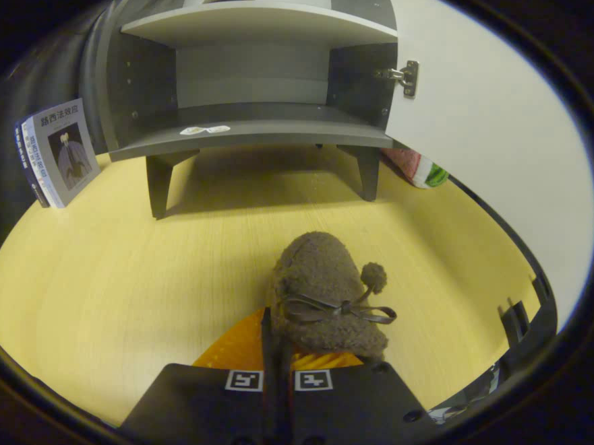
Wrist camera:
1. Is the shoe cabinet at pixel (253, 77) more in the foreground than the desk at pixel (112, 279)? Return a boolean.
False
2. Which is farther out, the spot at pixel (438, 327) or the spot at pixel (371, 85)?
The spot at pixel (371, 85).
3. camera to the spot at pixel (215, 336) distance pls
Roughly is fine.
Approximately 0.17 metres.
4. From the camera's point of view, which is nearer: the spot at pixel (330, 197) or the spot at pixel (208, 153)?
The spot at pixel (330, 197).
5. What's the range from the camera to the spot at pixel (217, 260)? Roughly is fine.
Approximately 0.24 metres.
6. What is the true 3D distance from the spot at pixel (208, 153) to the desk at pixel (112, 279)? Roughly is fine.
Approximately 0.36 metres.
